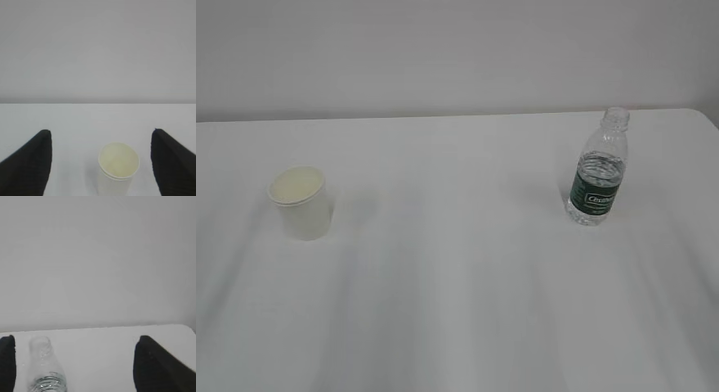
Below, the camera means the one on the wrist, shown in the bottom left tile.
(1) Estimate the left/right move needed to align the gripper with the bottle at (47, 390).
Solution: 3.2 cm left
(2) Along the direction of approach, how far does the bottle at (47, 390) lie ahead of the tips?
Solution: 16.3 cm
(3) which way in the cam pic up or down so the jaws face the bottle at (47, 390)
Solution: Down
